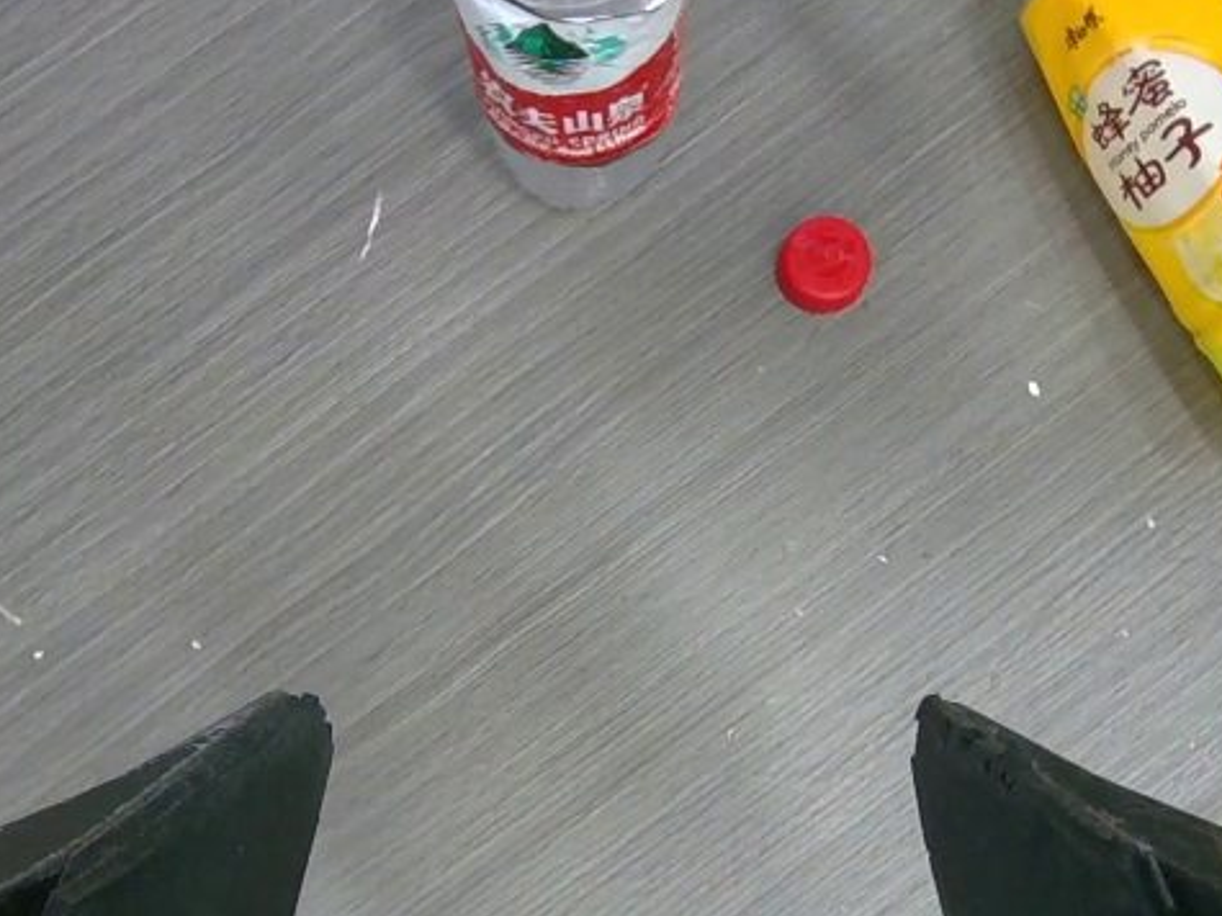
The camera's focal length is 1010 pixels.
Operator: If someone accidentally deleted half the image and the red cap at (824,266) vanished, which half went, right or left?
A. right
B. left
Robot: A
Operator: A person facing the same way as the camera: which side of the bottle at (572,50) is the red cap at (824,266) on for them, left or right?
A. left
B. right
Robot: B
